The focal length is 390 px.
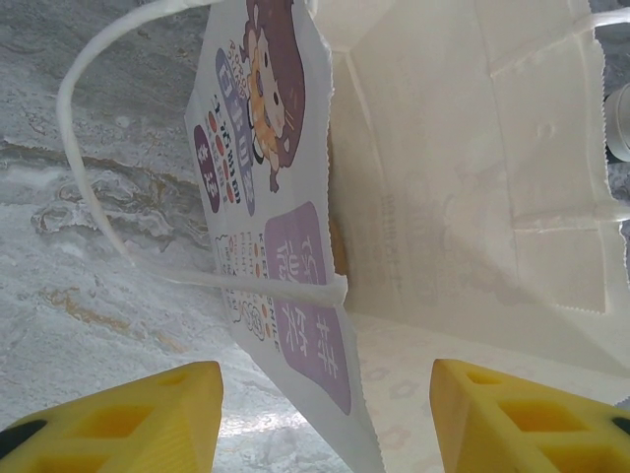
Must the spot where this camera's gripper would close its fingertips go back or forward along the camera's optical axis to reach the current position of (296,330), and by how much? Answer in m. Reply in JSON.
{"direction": "forward", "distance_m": 0.071}

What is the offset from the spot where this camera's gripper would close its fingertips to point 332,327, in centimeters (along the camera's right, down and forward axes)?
(0.3, -0.7, 2.9)

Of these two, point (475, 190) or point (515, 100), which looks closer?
point (515, 100)

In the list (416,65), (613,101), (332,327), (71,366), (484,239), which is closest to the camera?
(332,327)

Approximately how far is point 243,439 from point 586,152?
1.128 ft

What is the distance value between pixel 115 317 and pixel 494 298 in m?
0.29

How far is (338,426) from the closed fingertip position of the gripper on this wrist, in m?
0.05

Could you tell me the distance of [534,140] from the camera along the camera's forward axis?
17.4cm

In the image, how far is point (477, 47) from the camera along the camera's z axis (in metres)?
0.19

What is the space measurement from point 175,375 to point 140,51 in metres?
0.34

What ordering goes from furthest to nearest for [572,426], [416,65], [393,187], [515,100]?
[393,187], [416,65], [515,100], [572,426]

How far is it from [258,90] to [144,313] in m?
0.24

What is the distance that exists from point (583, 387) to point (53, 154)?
38.2cm

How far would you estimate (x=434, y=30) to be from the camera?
8.42 inches

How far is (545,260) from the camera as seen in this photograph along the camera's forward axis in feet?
0.58

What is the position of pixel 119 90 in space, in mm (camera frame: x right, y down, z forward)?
(-173, -127, 330)

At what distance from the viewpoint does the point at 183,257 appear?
1.121 feet

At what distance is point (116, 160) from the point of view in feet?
1.07

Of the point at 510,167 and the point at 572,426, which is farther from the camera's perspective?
the point at 510,167

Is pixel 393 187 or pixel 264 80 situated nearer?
pixel 264 80

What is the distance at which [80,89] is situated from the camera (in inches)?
12.58

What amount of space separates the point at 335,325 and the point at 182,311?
0.841 ft

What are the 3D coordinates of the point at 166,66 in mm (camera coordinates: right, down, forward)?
(-138, -154, 345)

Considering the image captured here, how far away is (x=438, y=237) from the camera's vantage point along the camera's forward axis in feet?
0.80

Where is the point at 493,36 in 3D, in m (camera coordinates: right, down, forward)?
(0.082, -0.095, 0.181)

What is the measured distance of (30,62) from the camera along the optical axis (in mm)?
307

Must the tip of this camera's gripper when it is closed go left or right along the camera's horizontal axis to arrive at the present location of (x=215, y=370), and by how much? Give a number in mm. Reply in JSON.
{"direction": "left", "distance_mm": 25}
